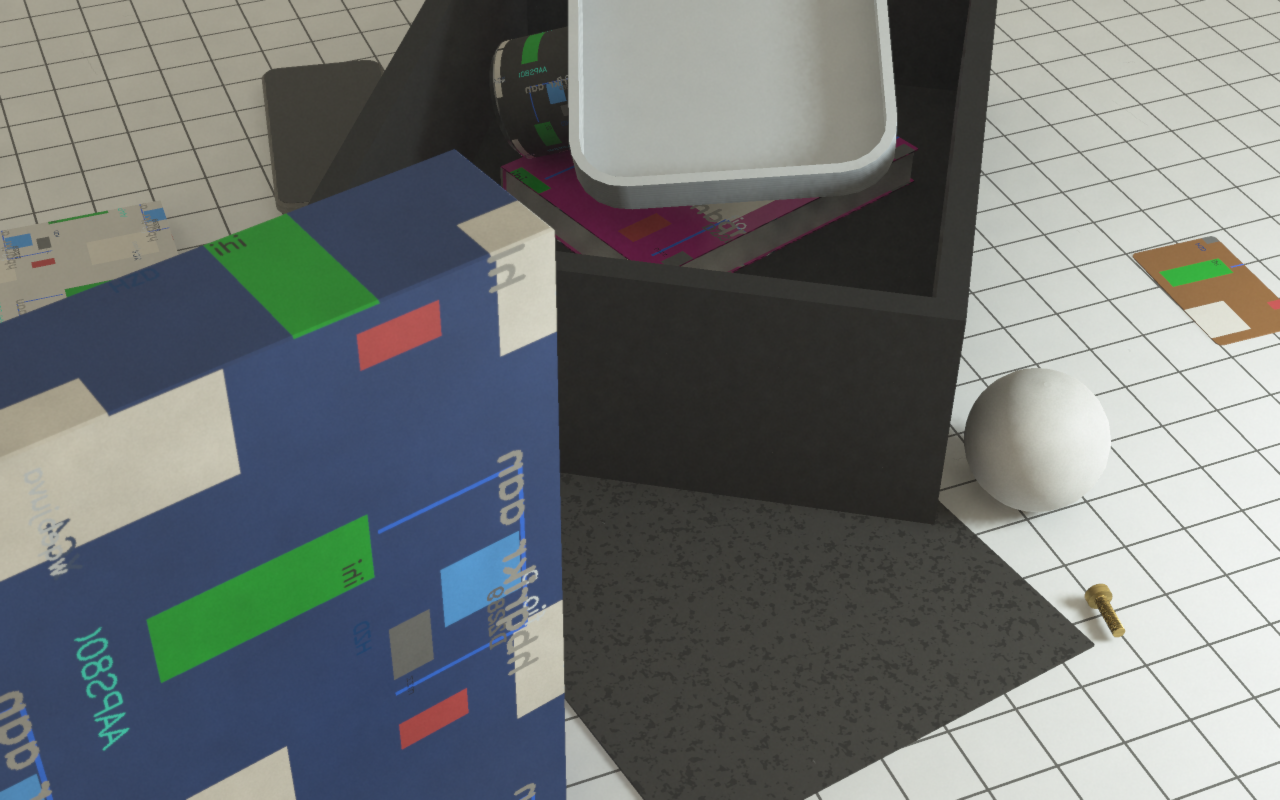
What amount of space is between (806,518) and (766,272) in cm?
18.8

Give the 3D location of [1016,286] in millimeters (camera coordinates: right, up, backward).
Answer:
(204, 61, -1021)

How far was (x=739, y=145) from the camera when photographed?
94.8 centimetres

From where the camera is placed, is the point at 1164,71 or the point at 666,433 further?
the point at 1164,71

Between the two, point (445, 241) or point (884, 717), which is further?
point (884, 717)

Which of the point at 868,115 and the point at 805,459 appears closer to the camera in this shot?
the point at 805,459

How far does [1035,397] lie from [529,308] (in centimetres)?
34.8

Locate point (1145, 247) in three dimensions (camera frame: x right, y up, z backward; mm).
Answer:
(282, 85, -1050)

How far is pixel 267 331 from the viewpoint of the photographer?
522 mm

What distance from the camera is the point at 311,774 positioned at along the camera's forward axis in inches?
24.77

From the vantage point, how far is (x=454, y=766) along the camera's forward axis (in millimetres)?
678

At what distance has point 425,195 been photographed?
1.881 ft

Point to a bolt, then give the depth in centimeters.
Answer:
[1102,603], 83.1 centimeters

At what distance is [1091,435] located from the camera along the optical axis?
0.85 metres

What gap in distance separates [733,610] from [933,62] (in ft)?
1.52

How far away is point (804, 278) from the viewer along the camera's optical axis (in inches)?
40.03

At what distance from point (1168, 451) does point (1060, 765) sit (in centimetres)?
21.2

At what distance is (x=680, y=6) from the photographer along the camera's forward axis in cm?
98.6
